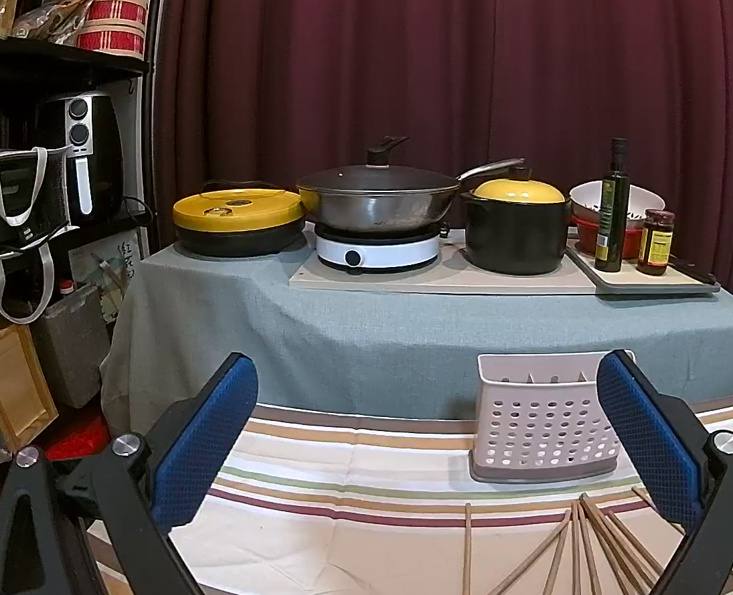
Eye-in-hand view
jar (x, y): [657, 242]
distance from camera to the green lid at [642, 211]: Not in frame.
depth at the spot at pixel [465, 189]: 88 cm.
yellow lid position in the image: [519, 193]
